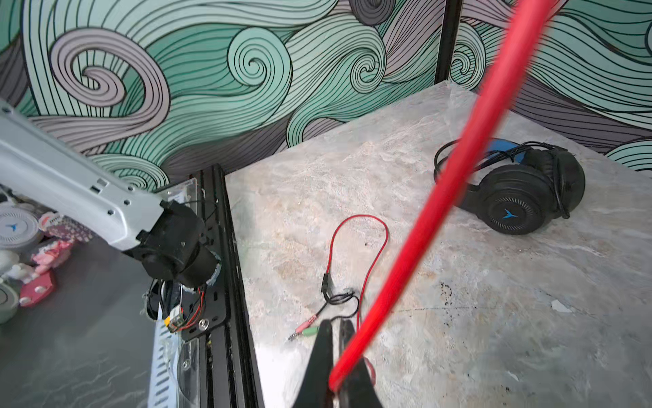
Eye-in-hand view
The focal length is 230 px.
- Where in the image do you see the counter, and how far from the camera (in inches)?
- (494, 318), 12.2 inches
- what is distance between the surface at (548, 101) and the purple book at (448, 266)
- No purple book visible.
